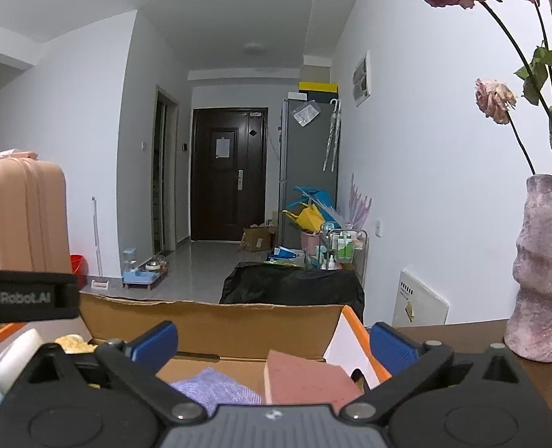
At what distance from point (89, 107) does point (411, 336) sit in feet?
9.711

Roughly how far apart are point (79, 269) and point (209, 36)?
2932 millimetres

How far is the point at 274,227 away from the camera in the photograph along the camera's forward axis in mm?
4158

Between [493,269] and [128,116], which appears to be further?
[128,116]

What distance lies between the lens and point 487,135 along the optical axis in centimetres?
67.1

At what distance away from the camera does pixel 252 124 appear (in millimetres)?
4423

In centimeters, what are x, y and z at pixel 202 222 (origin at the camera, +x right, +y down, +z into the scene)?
(-115.8, -3.3, 462.2)

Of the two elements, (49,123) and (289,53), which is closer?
(49,123)

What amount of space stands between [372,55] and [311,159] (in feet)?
4.134

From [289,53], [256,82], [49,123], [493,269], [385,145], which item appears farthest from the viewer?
[256,82]

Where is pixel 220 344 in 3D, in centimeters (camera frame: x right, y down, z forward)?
(-6.0, 12.8, 29.5)

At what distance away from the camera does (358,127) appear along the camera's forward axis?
2.069 meters

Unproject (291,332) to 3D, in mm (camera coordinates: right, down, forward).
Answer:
(16, 112, 294)

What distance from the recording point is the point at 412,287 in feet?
3.652

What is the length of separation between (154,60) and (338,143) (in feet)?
7.310

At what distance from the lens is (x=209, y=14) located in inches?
96.20

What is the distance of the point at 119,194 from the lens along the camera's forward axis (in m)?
2.410

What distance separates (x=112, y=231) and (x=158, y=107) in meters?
1.749

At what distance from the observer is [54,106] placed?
2188mm

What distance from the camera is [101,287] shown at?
2.397 meters

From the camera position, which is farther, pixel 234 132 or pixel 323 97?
pixel 234 132

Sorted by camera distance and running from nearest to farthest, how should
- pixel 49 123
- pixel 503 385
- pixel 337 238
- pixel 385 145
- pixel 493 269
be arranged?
pixel 503 385, pixel 493 269, pixel 385 145, pixel 337 238, pixel 49 123

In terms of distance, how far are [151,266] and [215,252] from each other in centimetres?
129.3
